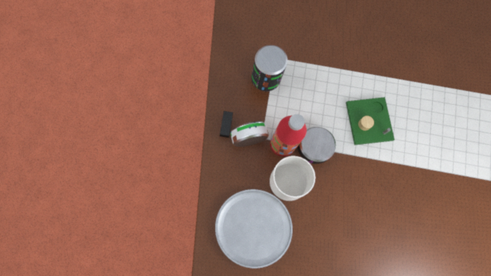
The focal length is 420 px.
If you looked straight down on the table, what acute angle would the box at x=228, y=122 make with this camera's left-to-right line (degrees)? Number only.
82
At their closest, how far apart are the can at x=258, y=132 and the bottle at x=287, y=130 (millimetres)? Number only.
9
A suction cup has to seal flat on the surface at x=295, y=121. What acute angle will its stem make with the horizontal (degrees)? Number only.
90
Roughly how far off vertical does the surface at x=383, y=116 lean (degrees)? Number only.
90
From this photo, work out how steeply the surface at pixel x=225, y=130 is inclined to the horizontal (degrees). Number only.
0
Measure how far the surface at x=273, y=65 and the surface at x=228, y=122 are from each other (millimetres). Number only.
173
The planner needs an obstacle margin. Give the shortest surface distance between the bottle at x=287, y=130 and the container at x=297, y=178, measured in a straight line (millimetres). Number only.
16
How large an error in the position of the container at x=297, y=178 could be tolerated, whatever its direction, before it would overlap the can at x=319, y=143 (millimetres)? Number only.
20
